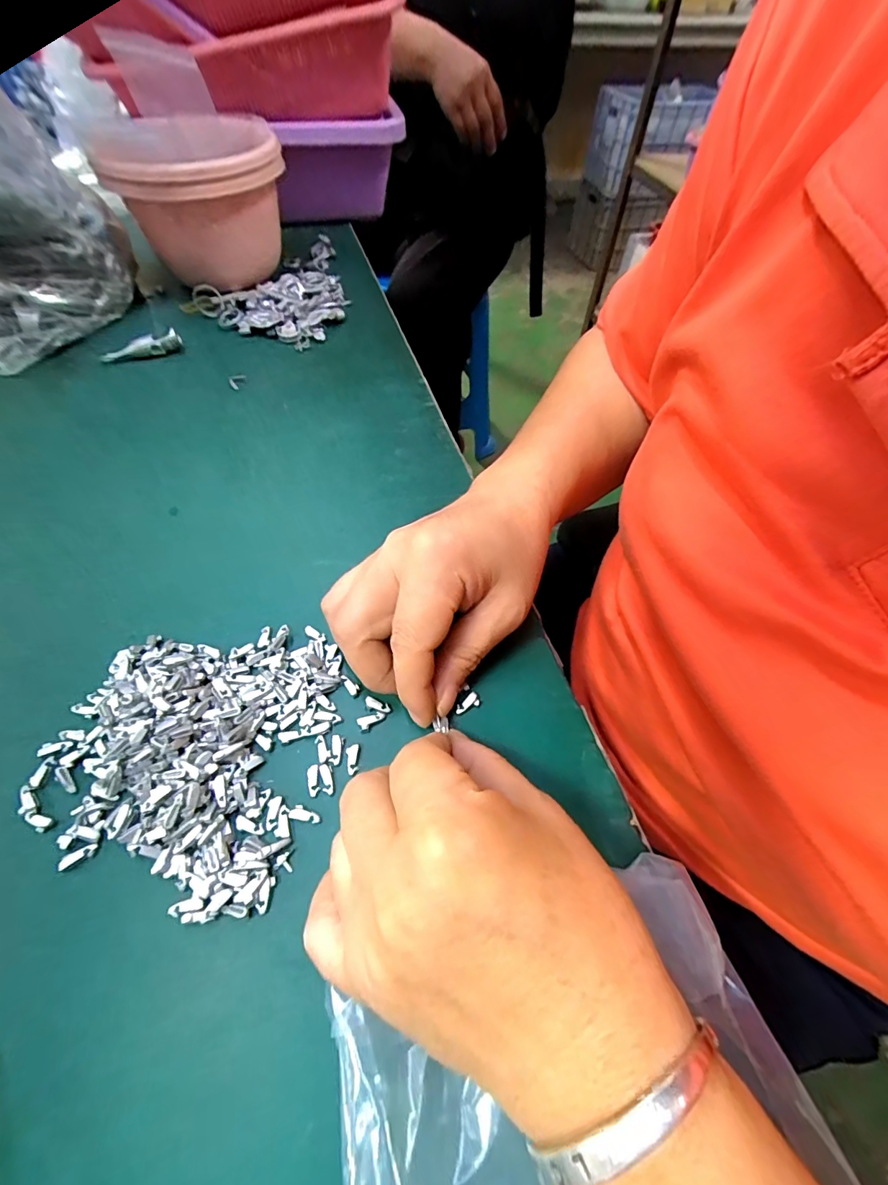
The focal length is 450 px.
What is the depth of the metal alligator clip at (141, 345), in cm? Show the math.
Endpoints: (101, 361), (181, 338)
Real size ≈ 7.0 cm
Apparent size = √((181 - 101)² + (361 - 338)²) = 83 px
Depth = focal length × real size / apparent size = 450 × 7.0 / 83 = 38.0 cm
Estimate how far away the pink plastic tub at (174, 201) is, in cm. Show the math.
Endpoints: (90, 163), (284, 163)
Real size ≈ 18.1 cm
Apparent size = 284 - 90 = 194 px
Depth = focal length × real size / apparent size = 450 × 18.1 / 194 = 42.0 cm
